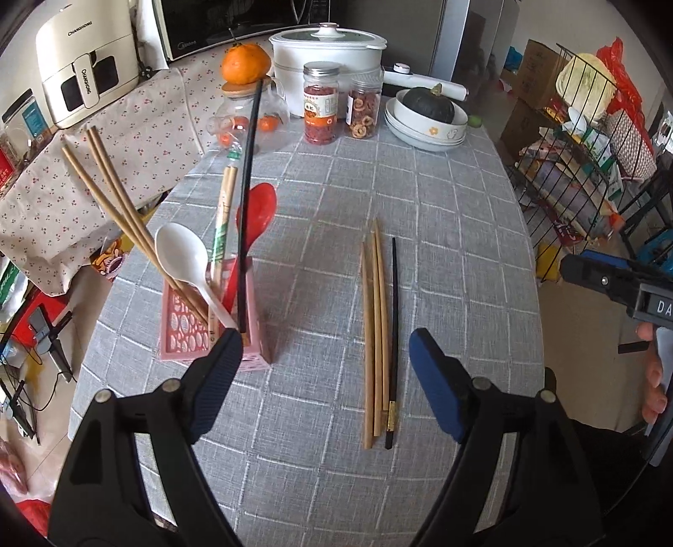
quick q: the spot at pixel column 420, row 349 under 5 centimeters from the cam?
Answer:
No
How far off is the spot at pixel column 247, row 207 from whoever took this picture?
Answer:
16.7 centimeters
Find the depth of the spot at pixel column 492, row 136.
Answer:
101.3 centimeters
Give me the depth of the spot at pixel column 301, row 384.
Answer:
23.7 centimeters
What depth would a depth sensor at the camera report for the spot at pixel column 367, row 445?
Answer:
20.3 centimeters
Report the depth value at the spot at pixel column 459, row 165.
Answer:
42.0 centimeters
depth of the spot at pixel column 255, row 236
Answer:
18.1 centimeters
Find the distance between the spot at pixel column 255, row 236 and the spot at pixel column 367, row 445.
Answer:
21.6 centimeters
